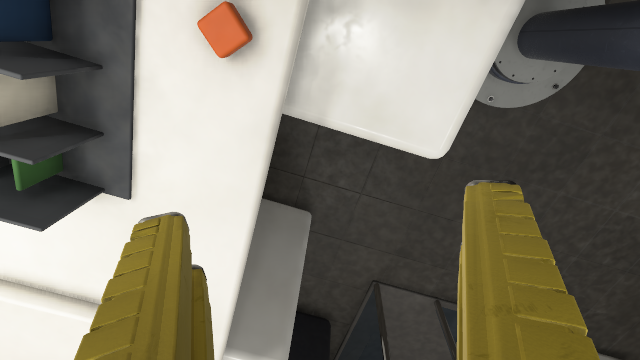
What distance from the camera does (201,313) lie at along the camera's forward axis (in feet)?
0.397

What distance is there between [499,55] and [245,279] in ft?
3.966

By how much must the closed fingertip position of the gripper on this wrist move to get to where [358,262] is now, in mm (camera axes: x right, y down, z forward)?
(214, 438, 1570)

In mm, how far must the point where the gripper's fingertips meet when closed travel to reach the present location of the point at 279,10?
346

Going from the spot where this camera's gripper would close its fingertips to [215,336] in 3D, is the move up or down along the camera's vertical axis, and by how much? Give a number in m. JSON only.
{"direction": "down", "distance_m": 0.311}

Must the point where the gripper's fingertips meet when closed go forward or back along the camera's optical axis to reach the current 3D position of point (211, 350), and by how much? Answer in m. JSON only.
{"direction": "back", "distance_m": 0.031}

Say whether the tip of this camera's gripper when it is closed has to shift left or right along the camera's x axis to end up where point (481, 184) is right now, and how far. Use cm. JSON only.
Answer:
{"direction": "right", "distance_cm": 6.3}

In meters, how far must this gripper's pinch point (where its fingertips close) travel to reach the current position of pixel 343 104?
0.398

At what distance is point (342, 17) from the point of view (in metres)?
0.456

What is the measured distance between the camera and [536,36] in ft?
3.185

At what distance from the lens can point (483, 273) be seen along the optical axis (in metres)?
0.081

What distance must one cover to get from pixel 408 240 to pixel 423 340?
0.758 meters

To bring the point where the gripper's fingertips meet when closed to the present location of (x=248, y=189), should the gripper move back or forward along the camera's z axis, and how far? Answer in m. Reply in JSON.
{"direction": "forward", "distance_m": 0.354}

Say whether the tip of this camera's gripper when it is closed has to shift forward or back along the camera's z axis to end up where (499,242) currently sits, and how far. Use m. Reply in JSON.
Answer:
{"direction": "back", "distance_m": 0.054}

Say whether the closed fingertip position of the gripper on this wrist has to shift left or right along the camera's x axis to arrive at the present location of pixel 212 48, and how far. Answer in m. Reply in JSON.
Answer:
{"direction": "left", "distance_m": 0.139}

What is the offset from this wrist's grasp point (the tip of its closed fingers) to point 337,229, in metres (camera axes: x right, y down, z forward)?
(0.091, 0.238, 1.485)

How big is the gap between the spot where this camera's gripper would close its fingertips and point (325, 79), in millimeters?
398

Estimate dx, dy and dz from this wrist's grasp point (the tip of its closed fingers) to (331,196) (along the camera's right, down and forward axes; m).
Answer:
(0.056, 0.057, 1.403)

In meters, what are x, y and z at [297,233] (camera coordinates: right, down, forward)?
(-0.102, 0.242, 1.377)

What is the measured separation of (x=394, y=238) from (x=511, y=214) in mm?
1593
